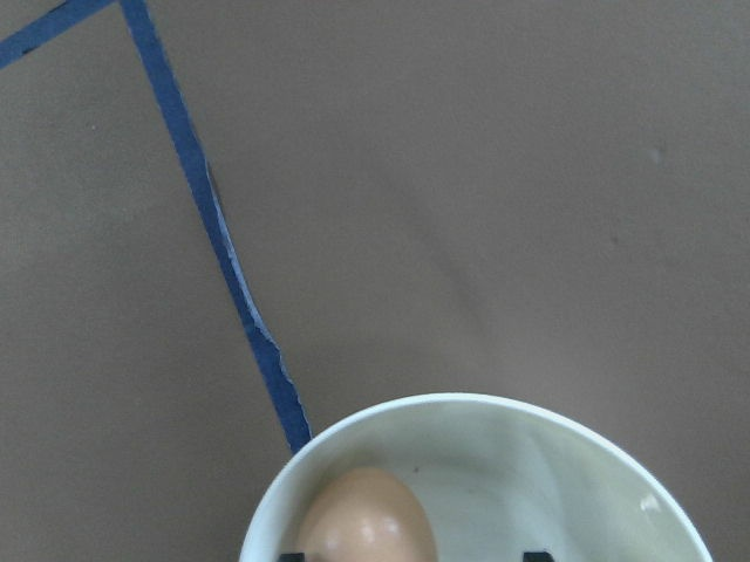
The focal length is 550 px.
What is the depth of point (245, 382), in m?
0.199
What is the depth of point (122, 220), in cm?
20.7
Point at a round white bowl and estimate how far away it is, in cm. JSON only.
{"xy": [511, 479], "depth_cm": 17.7}
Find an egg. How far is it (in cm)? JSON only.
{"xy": [366, 518], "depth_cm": 15.8}
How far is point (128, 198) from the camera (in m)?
0.206
